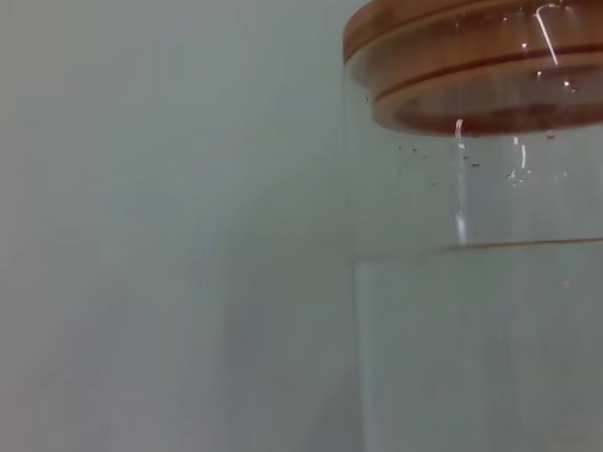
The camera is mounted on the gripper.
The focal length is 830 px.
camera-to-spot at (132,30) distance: 395 mm.
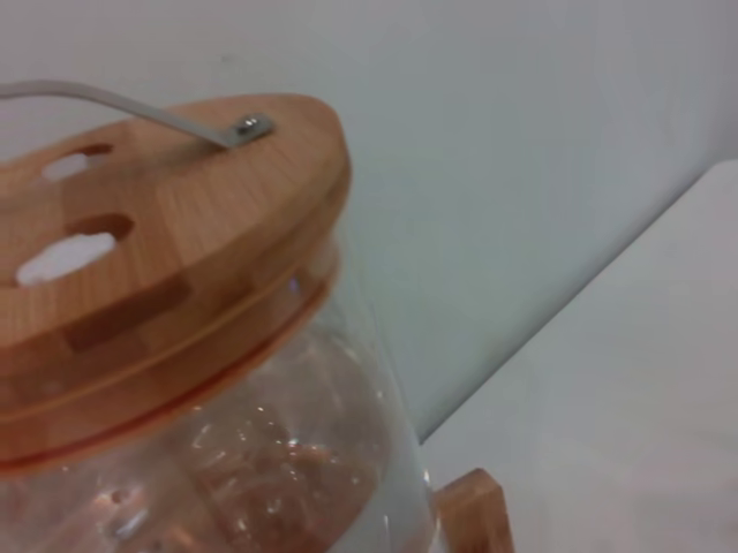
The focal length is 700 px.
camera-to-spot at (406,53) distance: 419 mm.
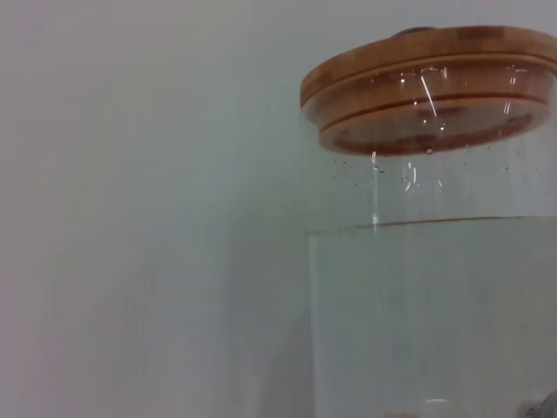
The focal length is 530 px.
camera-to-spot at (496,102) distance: 252 mm.
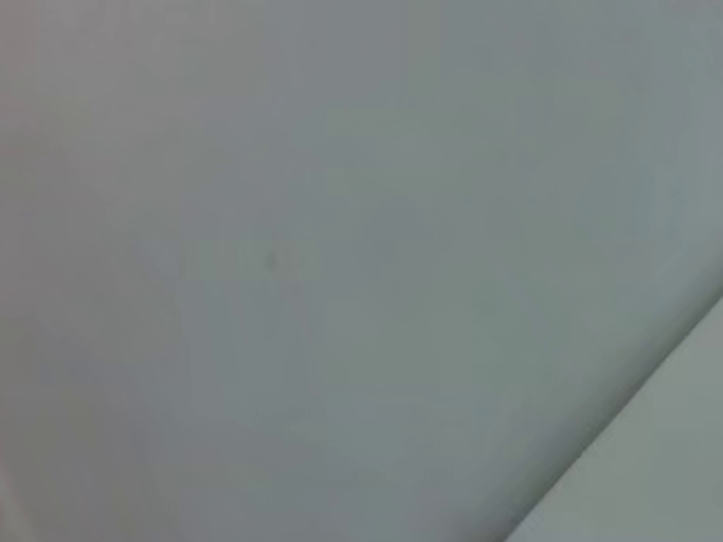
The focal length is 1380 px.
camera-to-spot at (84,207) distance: 370 mm.
